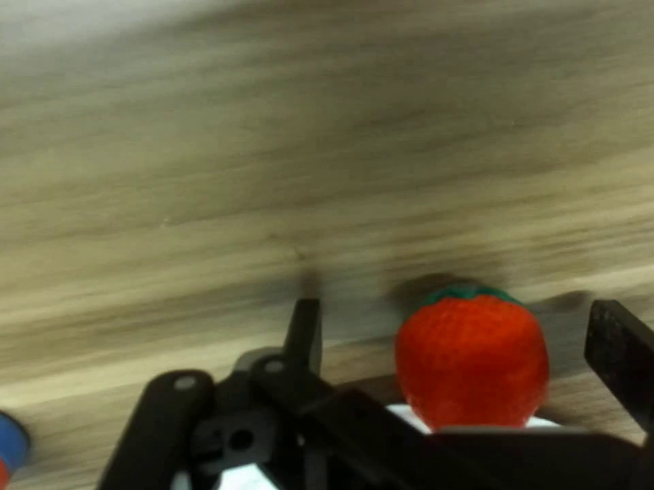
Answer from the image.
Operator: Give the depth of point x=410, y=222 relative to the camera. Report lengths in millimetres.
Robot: approx. 151 mm
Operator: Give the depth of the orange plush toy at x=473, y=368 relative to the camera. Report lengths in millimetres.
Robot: approx. 132 mm
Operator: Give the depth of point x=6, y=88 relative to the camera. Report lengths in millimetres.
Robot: approx. 136 mm
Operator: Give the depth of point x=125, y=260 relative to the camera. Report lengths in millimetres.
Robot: approx. 160 mm
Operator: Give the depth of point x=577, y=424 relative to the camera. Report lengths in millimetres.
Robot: approx. 192 mm
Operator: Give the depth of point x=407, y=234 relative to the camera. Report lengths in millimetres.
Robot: approx. 153 mm
